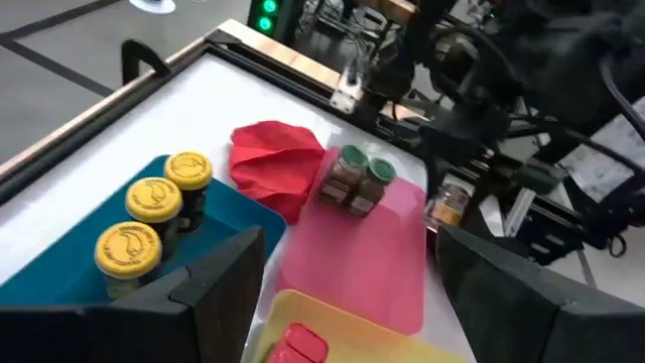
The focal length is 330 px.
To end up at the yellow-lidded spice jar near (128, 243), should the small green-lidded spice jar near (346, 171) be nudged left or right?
Left
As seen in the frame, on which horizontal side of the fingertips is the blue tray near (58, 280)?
Left
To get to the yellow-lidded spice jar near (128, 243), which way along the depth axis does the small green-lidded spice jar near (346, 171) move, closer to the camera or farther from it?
Closer
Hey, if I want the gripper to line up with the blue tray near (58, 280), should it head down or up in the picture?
Down
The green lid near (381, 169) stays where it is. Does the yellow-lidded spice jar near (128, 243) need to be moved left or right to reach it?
Right
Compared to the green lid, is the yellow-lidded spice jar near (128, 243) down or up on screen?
Down
